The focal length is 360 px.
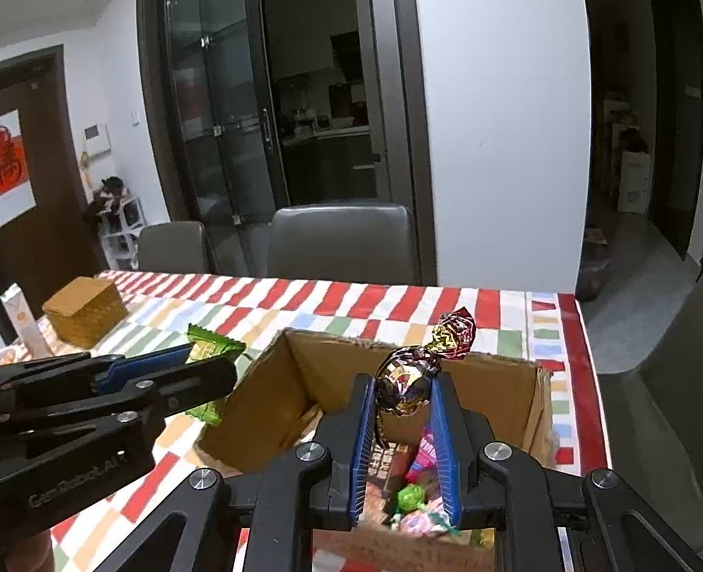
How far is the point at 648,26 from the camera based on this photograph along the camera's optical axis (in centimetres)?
166.6

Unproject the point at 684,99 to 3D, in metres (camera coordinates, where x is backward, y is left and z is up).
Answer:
(-1.496, -2.384, 1.417)

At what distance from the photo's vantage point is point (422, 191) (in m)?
1.328

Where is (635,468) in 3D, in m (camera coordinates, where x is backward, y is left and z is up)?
(-0.432, -0.496, -0.337)

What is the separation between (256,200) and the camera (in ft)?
5.954

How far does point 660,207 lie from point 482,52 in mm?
2508

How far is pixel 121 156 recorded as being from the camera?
1.896 meters

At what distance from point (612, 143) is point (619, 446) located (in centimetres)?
330.3

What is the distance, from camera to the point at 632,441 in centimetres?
47.9

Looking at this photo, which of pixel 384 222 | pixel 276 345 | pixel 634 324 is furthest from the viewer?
pixel 634 324

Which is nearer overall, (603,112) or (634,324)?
(634,324)

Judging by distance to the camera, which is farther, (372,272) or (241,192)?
(241,192)

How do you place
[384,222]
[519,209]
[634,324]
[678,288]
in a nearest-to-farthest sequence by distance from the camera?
1. [384,222]
2. [519,209]
3. [634,324]
4. [678,288]

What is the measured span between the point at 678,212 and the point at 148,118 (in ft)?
12.079

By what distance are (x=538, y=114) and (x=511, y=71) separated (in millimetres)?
174

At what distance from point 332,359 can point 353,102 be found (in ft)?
11.946

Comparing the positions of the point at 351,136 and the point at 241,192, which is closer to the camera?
the point at 241,192

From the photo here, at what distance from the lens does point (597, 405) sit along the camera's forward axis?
0.335 m

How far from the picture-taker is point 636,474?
0.422m

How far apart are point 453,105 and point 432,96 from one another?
0.080m

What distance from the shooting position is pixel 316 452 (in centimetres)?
7.6

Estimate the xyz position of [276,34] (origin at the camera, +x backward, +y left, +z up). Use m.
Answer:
(-3.126, 0.907, 2.674)

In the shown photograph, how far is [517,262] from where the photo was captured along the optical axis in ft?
4.319
